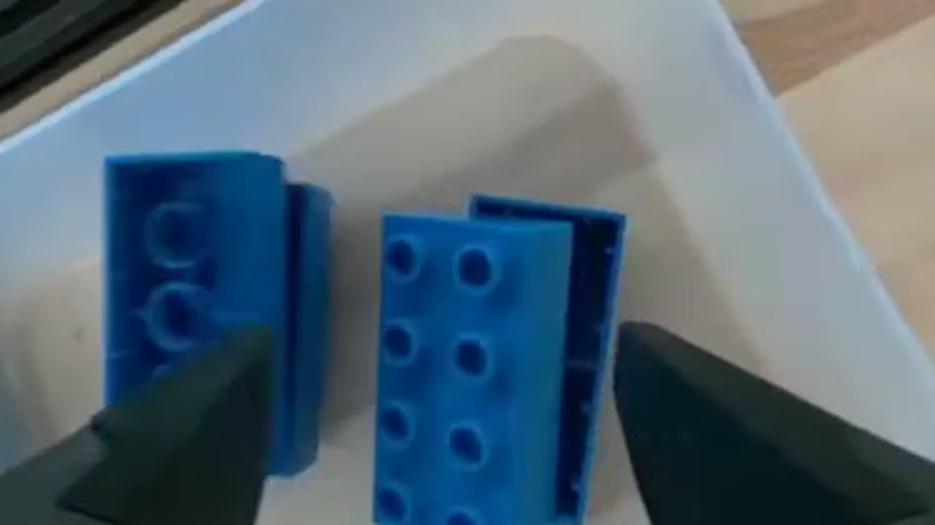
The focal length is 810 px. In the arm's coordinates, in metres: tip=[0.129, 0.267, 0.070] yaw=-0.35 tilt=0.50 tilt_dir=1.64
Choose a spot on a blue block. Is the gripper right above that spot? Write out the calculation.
Blue block: pixel (476, 273)
Where the gripper would land: (487, 350)
Offset right in the image: about -0.002 m
Offset up in the image: about 0.013 m
Image right, in the arm's axes = (cos(yaw), sin(yaw)) = (cos(-0.35), sin(-0.35)) = (0.939, -0.343)
Image up, in the arm's axes = (-sin(yaw), cos(yaw)) = (0.343, 0.939)
Move = offset right * image right + offset up * image up = -0.002 * (0.939, -0.343) + 0.013 * (0.343, 0.939) = (0.003, 0.013) m
Goal = tip + move = (0.129, 0.267) + (0.003, 0.013) = (0.132, 0.280) m
Distance to move = sqrt(0.003^2 + 0.013^2) = 0.013 m
Lined up (within 0.02 m)? 0.013 < 0.02, so yes
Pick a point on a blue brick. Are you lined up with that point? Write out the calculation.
Blue brick: pixel (216, 231)
Where the gripper would land: (487, 350)
Offset right in the image: about -0.053 m
Offset up in the image: about 0.022 m
Image right, in the arm's axes = (cos(yaw), sin(yaw)) = (cos(-0.35), sin(-0.35)) = (0.939, -0.343)
Image up, in the arm's axes = (-sin(yaw), cos(yaw)) = (0.343, 0.939)
Move = offset right * image right + offset up * image up = -0.053 * (0.939, -0.343) + 0.022 * (0.343, 0.939) = (-0.042, 0.039) m
Goal = tip + move = (0.129, 0.267) + (-0.042, 0.039) = (0.087, 0.306) m
Distance to move = sqrt((-0.042)^2 + 0.039^2) = 0.057 m
Lined up (within 0.02 m)? 0.057 >= 0.02, so no
